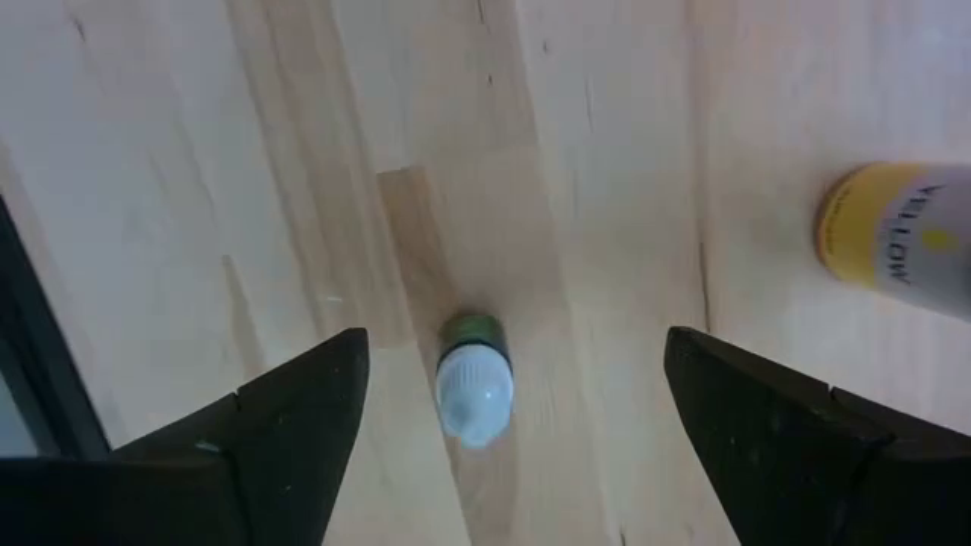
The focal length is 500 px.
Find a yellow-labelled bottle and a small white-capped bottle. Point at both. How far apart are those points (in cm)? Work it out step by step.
Yellow-labelled bottle: at (888, 243), depth ≈ 11.5 cm
Small white-capped bottle: at (474, 379), depth ≈ 11.1 cm
Offset in the image plane ≈ 10.2 cm
Depth offset = 11.5 − 11.1 = 0.4 cm
Straight-line distance = √(offset in the image plane² + depth offset²) = √(10.2² + 0.4²) = 10.2 cm
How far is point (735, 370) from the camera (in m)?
0.083
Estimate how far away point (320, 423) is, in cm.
8.0
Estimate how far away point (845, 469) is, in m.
0.061
